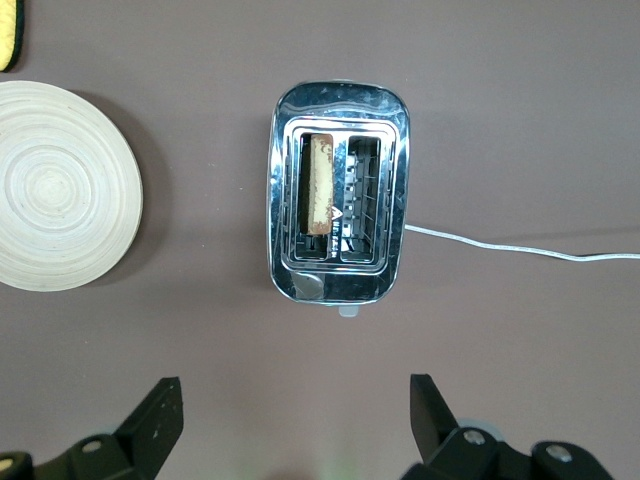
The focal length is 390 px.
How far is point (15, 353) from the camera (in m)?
0.639
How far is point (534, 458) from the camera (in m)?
0.098
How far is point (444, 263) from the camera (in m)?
0.623
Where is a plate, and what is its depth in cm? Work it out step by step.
Position in the image: (70, 174)
Edges: (71, 92), (71, 288)
Apparent size = 288 - 92 = 196 px
True size: about 28.5 cm
Distance from the camera = focal length * true size / apparent size = 390 * 28.5 / 196 = 56.7 cm
